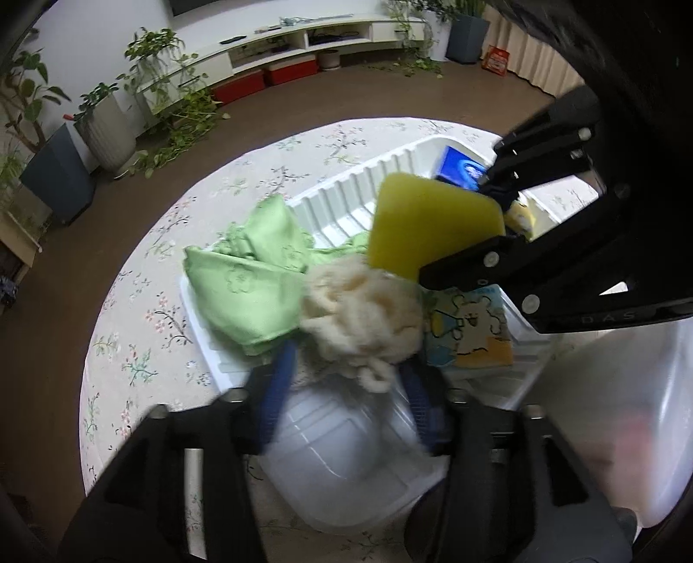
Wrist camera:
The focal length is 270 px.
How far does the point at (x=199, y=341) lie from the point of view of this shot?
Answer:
13.7 centimeters
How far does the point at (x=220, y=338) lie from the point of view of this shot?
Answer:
14.5 centimeters
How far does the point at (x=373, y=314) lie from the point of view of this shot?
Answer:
9.7 centimeters
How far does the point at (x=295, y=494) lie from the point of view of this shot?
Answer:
9.7 centimeters
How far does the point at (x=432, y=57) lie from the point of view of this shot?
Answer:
159.1 centimeters
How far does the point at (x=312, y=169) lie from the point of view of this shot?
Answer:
24.6 centimeters
